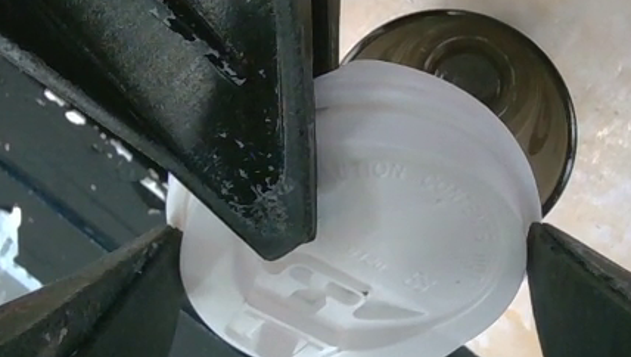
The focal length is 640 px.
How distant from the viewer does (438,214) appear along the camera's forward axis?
0.129 meters

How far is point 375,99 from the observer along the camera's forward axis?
0.122m

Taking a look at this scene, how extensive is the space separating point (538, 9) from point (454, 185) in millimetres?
188

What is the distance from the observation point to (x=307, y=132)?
111 millimetres

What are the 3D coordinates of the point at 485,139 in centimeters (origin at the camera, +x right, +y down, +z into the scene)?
(3.4, -0.8, 12.6)

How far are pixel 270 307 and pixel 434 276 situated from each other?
0.124 feet

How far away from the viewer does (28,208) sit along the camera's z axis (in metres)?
0.402

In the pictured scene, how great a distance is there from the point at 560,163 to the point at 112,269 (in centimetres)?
15.3

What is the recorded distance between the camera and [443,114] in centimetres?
12.4

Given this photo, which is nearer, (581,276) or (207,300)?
(581,276)

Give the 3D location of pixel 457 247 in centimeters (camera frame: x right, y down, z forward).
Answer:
(3.0, 1.4, 13.4)

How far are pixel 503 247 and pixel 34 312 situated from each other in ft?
0.290

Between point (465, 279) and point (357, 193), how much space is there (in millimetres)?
33

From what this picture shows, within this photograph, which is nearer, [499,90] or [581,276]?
[581,276]

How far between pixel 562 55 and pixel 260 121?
0.216 metres

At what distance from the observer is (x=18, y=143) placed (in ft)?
1.287

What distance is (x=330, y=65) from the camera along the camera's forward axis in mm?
125

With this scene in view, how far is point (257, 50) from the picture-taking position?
10.5 cm

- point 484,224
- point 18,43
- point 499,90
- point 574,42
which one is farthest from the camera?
point 574,42

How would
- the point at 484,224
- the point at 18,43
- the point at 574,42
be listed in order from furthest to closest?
the point at 574,42, the point at 484,224, the point at 18,43

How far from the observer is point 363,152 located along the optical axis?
0.122 meters

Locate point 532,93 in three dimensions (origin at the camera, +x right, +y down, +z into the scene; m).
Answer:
(0.070, -0.027, 0.200)
